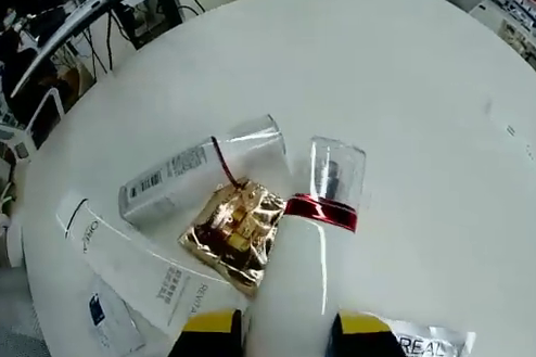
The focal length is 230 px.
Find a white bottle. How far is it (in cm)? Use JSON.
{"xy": [294, 270], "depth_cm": 9.6}
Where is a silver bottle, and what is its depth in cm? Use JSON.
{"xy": [189, 173], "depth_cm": 13.1}
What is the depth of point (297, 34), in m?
0.215
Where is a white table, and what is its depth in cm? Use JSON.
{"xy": [433, 113], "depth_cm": 17.0}
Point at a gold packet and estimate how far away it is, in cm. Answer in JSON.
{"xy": [230, 230], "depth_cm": 14.0}
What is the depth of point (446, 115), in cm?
16.9
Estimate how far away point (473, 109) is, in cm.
17.4
